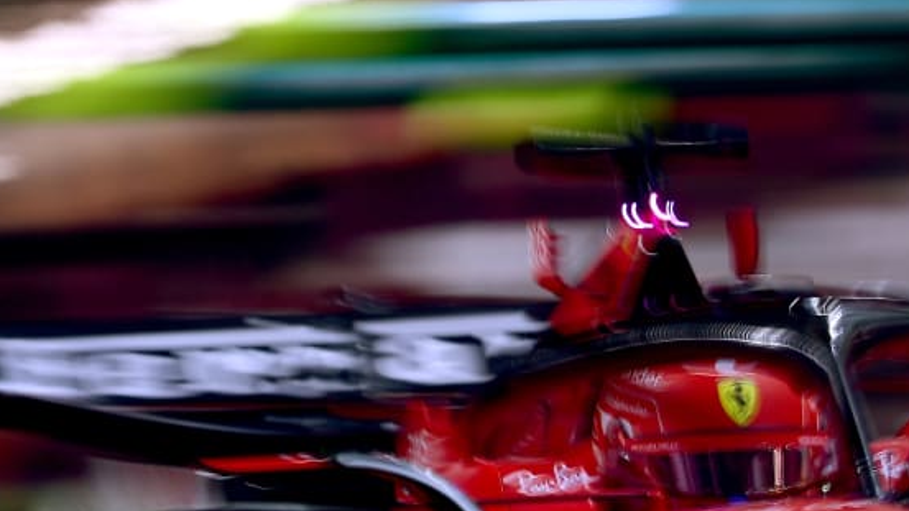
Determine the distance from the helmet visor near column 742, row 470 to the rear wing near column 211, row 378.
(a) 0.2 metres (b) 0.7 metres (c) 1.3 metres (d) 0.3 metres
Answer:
(b) 0.7 metres
